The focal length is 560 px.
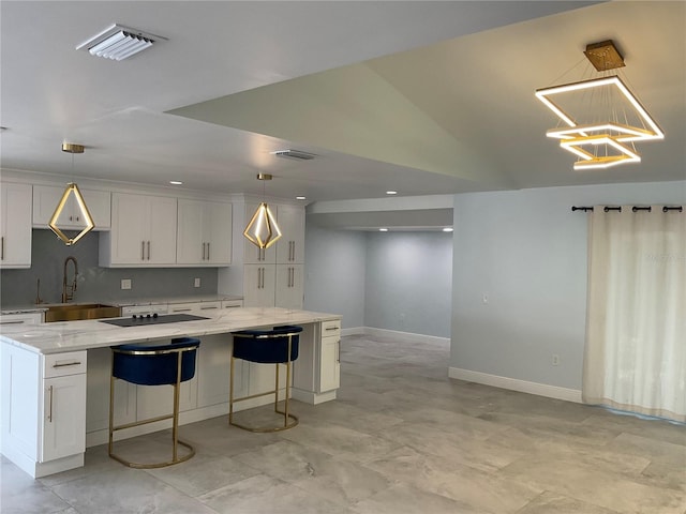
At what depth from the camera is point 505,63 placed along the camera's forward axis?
4125mm

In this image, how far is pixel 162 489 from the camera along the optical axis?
144 inches

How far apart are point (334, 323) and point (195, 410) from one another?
1.65 meters

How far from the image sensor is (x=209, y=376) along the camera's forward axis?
5.18 meters

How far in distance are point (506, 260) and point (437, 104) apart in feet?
8.53

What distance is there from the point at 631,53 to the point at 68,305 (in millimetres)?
5839

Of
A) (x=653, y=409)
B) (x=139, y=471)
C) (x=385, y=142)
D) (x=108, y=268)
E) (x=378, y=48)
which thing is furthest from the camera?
(x=108, y=268)

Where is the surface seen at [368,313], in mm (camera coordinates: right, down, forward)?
(488, 1091, 10773)

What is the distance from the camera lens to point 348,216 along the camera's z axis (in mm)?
8773

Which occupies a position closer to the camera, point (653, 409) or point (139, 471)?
point (139, 471)

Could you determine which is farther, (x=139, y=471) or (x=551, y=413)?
(x=551, y=413)

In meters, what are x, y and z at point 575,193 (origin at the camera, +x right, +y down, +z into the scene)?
(2.60, -0.72, 6.23)

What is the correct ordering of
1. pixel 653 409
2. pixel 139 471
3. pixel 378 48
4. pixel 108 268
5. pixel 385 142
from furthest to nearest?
1. pixel 108 268
2. pixel 653 409
3. pixel 385 142
4. pixel 139 471
5. pixel 378 48

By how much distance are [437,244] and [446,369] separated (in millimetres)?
2808

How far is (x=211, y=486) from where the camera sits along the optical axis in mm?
3721

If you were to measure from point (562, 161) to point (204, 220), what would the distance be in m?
4.52

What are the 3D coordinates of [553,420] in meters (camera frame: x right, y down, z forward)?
(2.08, 1.61, 5.48)

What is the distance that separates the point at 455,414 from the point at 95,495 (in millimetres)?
3358

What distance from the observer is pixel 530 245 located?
6562mm

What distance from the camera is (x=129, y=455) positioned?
13.8ft

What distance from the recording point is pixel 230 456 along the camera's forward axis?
4273 millimetres

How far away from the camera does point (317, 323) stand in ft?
18.9

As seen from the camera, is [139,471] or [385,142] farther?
[385,142]
